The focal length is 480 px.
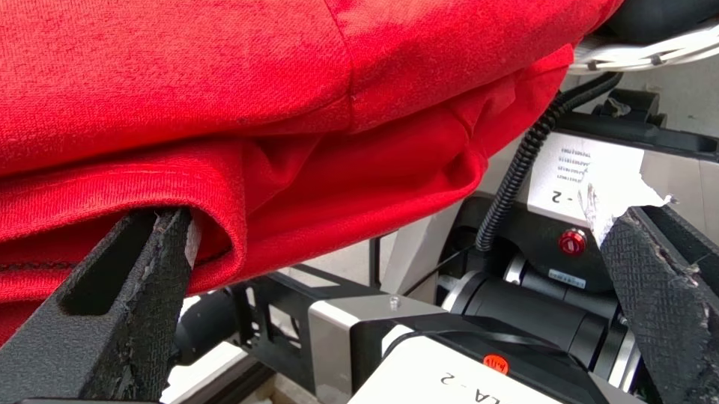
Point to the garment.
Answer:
(177,51)

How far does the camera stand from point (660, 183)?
0.466 metres

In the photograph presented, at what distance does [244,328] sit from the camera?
56.4cm

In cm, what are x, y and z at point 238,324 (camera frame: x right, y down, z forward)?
(-13.8, 13.9, 55.4)

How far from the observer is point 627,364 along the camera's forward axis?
16.92 inches

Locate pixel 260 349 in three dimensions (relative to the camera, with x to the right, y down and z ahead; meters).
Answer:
(-0.117, 0.174, 0.573)

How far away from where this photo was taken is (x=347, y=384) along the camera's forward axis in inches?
18.85

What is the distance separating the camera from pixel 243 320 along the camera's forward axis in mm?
558

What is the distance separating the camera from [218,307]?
533 millimetres

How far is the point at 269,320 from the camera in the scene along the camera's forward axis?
550 millimetres

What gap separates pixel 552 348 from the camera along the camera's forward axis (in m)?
0.409
